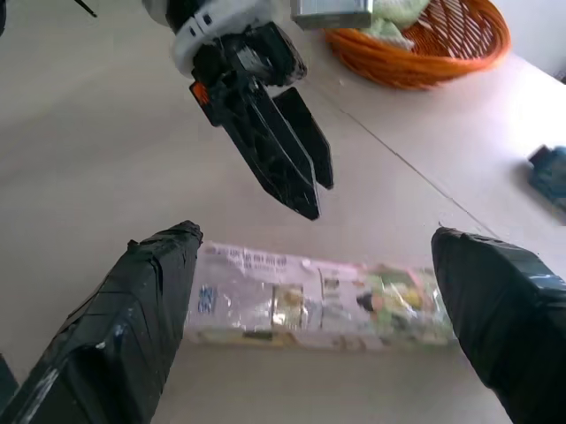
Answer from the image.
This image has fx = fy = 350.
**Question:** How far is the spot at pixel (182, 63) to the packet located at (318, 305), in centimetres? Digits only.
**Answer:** 16.5

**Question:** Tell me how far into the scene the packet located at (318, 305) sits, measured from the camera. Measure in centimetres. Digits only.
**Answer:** 22.4

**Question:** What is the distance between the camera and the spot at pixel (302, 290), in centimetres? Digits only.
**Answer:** 22.6

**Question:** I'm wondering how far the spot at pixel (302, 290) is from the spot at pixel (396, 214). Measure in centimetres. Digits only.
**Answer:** 15.1

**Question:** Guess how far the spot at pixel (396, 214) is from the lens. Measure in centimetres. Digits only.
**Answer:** 33.1

